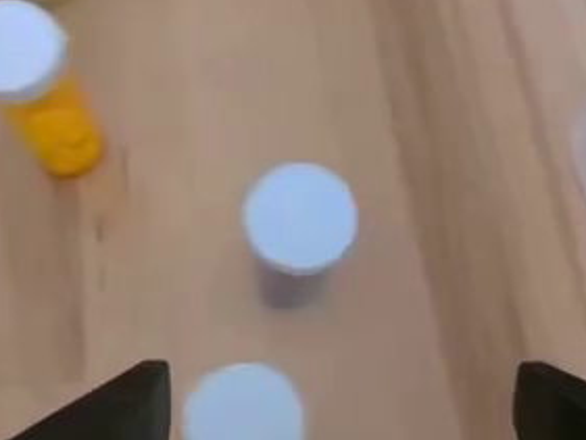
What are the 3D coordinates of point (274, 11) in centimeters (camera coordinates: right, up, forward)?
(-0.7, 7.4, 24.8)

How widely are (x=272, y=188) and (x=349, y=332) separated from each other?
0.070 metres

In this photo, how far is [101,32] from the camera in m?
0.243

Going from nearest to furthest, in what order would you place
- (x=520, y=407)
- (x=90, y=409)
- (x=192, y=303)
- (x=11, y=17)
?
(x=90, y=409) → (x=520, y=407) → (x=11, y=17) → (x=192, y=303)

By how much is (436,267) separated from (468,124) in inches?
2.10

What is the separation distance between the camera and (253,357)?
20.9cm

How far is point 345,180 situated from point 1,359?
12.4 centimetres

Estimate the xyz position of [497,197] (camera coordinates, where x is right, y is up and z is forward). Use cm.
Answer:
(6.9, 0.7, 23.0)

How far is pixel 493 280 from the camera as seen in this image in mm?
220

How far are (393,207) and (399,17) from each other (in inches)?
2.84

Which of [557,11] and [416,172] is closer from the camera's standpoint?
[416,172]

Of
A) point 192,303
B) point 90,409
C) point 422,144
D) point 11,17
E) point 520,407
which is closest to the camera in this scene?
point 90,409

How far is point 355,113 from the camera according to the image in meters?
0.237

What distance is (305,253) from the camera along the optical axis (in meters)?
0.157

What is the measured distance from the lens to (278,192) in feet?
0.531

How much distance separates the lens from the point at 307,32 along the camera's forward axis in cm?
24.6

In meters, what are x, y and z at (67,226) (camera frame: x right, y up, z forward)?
(-0.073, -0.002, 0.220)

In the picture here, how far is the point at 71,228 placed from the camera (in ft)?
0.721

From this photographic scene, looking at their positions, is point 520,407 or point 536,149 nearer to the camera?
point 520,407

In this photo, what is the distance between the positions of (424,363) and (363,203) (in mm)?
56

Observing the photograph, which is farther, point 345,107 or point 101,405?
point 345,107

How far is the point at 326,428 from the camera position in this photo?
8.01 inches

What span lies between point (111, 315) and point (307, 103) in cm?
9.7
